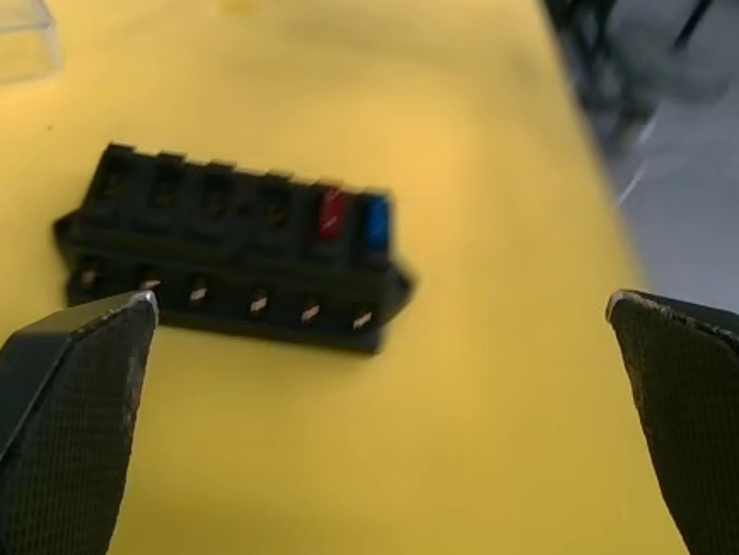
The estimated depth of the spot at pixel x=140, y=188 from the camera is 173 millimetres.
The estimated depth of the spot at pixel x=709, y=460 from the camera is 80 millimetres.
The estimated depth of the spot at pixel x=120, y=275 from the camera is 172 millimetres.
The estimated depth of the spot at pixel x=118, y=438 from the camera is 83 millimetres.
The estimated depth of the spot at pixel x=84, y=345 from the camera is 73 millimetres.
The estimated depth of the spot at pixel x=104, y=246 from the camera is 165 millimetres.
